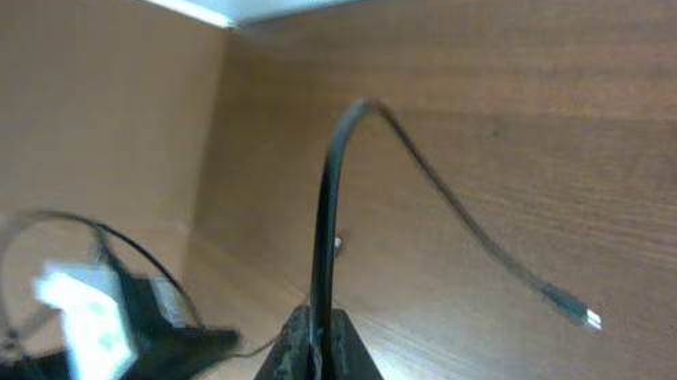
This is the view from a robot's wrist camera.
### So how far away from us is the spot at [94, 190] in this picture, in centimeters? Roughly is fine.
approx. 76 cm

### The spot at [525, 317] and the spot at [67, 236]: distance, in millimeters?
approx. 715 mm

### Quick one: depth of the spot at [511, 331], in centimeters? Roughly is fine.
approx. 39 cm

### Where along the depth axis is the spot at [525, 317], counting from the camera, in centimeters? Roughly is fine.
approx. 39 cm

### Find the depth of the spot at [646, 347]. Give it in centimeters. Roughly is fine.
approx. 33 cm

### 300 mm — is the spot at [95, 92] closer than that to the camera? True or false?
false

